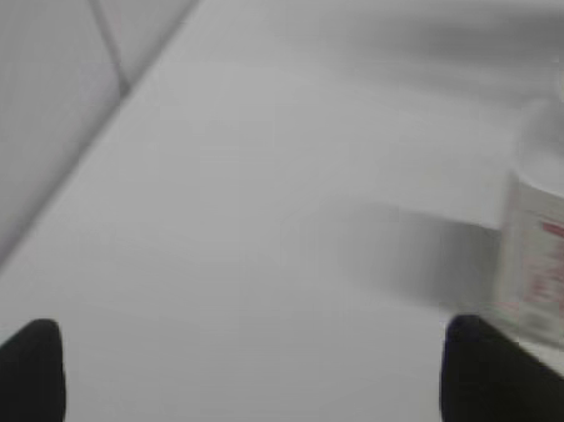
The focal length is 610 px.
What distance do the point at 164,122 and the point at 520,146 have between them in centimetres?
25.8

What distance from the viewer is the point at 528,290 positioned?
27.6cm

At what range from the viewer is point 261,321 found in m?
0.32

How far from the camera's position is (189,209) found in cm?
37.6

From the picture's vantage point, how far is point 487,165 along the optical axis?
1.251 ft

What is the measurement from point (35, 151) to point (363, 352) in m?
0.23

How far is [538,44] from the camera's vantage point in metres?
0.46

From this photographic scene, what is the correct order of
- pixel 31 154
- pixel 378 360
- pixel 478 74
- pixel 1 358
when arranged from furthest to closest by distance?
1. pixel 478 74
2. pixel 31 154
3. pixel 378 360
4. pixel 1 358

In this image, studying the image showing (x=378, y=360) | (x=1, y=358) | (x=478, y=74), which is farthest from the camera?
(x=478, y=74)

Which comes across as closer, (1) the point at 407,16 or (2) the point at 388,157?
(2) the point at 388,157

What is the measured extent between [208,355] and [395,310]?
9.7cm

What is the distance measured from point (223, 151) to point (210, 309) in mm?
122

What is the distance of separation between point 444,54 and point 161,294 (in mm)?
274

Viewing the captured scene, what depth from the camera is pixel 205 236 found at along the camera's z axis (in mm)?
361

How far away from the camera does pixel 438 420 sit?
0.926 ft

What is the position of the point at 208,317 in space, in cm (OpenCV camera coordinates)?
(-3.9, 5.6, 32.4)

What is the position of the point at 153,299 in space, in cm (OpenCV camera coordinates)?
(-7.0, 4.8, 33.5)

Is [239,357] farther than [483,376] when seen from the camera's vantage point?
Yes

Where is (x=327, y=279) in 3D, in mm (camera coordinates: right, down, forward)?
(24, 37, 335)

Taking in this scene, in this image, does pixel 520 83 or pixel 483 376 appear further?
pixel 520 83

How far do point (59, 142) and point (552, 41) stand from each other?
35.5cm

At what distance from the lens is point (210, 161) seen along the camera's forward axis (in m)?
0.40

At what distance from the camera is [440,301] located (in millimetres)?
321
